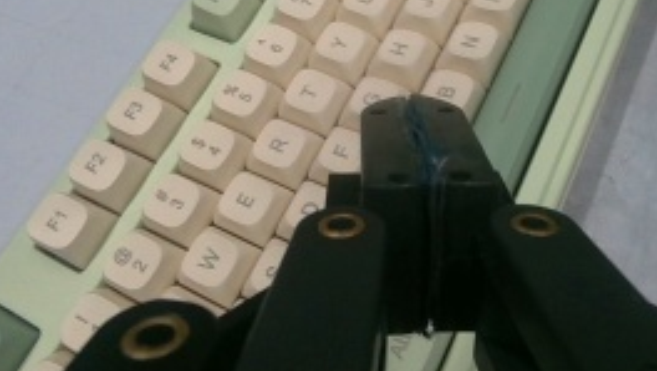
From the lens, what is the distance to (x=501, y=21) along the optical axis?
6.28 inches

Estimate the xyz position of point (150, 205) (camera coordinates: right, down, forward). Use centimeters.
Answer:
(-4.9, 0.5, 15.5)

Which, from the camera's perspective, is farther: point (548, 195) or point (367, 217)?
point (548, 195)

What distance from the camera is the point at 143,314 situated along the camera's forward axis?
67 mm

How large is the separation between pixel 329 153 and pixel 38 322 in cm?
9.4

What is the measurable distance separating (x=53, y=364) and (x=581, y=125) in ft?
0.51

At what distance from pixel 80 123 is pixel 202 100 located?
7.9cm

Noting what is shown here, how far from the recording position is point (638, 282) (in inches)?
5.67

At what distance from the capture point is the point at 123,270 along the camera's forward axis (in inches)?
5.91

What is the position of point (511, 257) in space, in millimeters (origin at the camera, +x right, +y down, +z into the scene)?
(24, 10, 70)

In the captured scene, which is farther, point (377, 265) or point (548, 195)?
point (548, 195)

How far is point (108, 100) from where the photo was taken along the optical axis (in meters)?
0.23

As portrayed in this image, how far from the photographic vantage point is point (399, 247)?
0.278ft

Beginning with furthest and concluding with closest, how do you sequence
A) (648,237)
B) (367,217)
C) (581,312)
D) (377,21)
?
(377,21)
(648,237)
(367,217)
(581,312)

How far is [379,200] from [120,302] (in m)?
0.10

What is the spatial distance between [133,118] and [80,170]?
21mm

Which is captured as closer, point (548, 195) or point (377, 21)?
point (548, 195)

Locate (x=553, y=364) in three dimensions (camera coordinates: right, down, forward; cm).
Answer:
(2.5, 2.0, 5.8)

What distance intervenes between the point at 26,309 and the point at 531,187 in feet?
0.48

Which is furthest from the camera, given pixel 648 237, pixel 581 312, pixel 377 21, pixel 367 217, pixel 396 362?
pixel 377 21

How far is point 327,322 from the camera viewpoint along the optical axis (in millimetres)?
61

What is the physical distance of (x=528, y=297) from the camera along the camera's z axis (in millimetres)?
64

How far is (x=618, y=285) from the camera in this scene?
0.206ft
